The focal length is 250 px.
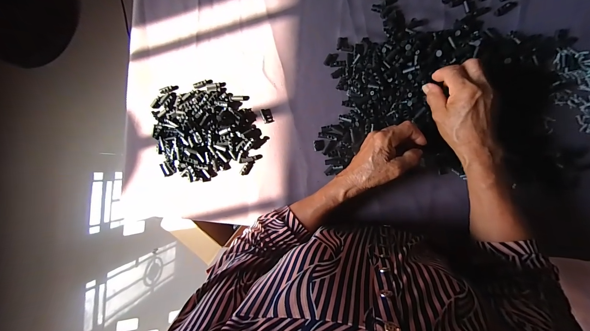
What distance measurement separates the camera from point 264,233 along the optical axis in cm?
37.8

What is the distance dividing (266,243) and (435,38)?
0.402 meters

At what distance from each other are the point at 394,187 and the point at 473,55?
22.4 centimetres

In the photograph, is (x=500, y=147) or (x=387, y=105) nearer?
(x=500, y=147)

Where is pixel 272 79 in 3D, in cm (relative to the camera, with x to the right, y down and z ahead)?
(-3.8, -14.6, 43.1)

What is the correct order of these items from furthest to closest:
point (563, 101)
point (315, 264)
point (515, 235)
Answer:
point (563, 101)
point (515, 235)
point (315, 264)

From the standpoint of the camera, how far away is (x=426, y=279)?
0.255m

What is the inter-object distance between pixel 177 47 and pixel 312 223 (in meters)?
0.388

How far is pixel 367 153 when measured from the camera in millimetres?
347

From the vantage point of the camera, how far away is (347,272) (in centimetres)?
25.8

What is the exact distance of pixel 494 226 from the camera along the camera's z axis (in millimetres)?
323

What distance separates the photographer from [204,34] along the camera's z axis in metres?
0.445

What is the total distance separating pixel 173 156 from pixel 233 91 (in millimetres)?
152

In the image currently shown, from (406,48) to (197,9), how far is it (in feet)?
1.171

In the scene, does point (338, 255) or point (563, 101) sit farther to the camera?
point (563, 101)

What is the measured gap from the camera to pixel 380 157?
336mm

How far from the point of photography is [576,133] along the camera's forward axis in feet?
1.259

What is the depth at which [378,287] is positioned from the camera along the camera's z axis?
24.3cm

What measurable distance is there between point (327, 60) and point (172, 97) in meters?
0.274

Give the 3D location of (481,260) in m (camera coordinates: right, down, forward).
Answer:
(0.260, 0.132, 0.354)

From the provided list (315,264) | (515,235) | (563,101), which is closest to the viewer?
(315,264)

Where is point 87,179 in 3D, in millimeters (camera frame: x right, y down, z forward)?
(-1517, 99, 1857)
